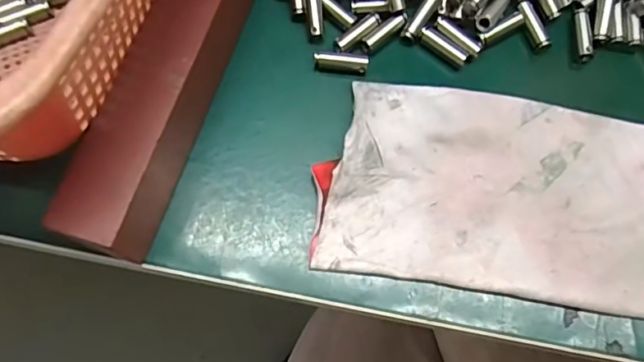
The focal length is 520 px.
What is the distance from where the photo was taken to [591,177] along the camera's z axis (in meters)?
0.221

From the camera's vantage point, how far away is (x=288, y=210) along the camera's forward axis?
219 millimetres

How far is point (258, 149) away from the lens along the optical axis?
0.748ft

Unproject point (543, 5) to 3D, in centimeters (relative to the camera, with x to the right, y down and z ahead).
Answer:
(10.4, -8.3, 24.5)

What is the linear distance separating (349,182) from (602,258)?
0.106 meters

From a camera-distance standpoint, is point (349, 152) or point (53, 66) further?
point (349, 152)

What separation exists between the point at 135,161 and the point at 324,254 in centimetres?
8.1

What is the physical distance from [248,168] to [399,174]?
6.5 cm

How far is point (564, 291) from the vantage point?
0.204m

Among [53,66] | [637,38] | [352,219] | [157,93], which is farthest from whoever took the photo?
[637,38]

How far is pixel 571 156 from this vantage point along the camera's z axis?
22.3cm

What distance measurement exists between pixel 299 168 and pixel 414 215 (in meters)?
0.053

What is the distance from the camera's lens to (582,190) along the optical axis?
219mm

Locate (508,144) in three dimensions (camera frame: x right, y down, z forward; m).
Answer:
(0.080, -0.016, 0.224)

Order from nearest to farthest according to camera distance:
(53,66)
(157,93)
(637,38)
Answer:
(53,66) < (157,93) < (637,38)

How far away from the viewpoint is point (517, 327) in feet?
0.670

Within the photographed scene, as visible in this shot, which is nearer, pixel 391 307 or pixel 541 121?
pixel 391 307

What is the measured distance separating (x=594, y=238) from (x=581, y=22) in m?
0.103

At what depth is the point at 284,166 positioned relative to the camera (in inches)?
8.86

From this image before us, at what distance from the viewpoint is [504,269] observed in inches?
8.13

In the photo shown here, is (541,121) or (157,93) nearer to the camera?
(157,93)

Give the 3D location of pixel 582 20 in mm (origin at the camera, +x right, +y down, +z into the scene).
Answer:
(122, -75, 244)
